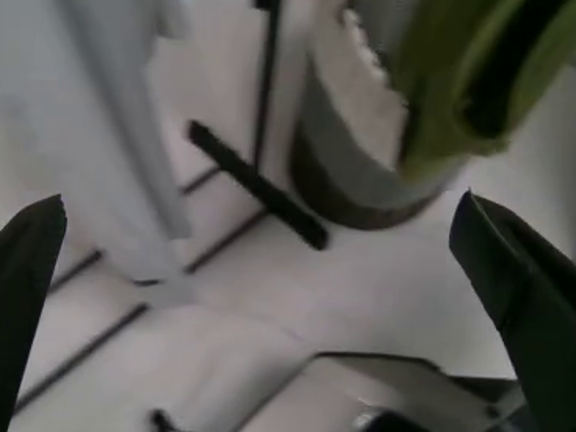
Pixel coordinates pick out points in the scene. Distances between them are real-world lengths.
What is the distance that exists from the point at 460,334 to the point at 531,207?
1.121 ft

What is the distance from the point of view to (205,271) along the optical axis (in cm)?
94.0

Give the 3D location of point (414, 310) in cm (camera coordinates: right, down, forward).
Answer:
(22.7, 17.5, 97.1)

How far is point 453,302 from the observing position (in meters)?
0.992

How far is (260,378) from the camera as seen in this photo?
2.824ft

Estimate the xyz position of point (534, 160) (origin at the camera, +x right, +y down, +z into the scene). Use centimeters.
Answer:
(53.4, -12.2, 119.6)

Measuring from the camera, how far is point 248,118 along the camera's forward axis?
116.8cm

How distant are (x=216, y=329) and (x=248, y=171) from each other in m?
0.342

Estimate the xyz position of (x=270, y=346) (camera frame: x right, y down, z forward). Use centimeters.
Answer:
(-3.4, 23.0, 89.2)

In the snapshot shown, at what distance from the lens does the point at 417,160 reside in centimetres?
67.4

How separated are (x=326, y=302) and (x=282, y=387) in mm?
342

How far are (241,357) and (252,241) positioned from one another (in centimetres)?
22.8

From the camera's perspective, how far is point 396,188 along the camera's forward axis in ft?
2.755

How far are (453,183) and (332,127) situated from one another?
15.68 inches

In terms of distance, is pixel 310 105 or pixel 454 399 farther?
pixel 310 105

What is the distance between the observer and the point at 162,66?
1204mm

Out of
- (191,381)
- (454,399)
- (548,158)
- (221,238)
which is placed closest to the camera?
(454,399)

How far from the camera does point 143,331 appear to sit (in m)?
0.862

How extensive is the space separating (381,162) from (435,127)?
0.614ft

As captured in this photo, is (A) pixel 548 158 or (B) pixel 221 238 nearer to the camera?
(B) pixel 221 238

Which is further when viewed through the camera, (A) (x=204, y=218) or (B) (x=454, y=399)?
(A) (x=204, y=218)

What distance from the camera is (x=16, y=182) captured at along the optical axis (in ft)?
3.208

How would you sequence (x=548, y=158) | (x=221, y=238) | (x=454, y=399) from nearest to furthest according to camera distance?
(x=454, y=399), (x=221, y=238), (x=548, y=158)
